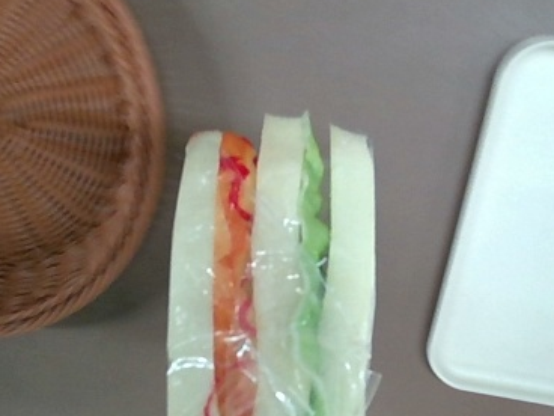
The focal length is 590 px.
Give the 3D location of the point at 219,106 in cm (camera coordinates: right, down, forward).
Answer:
(-3.9, -7.0, 42.2)

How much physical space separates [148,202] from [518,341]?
0.29 m

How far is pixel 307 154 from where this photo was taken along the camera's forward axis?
14.3cm

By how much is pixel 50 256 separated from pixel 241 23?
8.56 inches

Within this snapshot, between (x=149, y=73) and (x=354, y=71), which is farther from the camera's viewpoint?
(x=354, y=71)

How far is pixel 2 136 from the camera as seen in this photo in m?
0.43

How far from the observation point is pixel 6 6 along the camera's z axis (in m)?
0.41

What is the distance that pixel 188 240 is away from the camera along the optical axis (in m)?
0.13

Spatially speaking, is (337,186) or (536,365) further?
(536,365)

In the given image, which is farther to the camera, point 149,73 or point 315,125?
point 315,125

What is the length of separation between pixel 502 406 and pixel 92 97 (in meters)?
0.39

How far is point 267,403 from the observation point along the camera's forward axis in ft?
0.37

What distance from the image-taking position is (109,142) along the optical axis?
424mm

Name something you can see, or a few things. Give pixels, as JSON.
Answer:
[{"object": "clear-wrapped triangular white-bread sandwich", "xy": [271, 341]}]

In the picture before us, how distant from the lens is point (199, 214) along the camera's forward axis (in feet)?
0.44

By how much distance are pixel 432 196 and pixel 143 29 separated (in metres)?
0.23

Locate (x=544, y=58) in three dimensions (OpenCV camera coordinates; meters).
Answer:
(0.181, -0.102, 0.380)

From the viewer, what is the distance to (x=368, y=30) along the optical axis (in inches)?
15.63
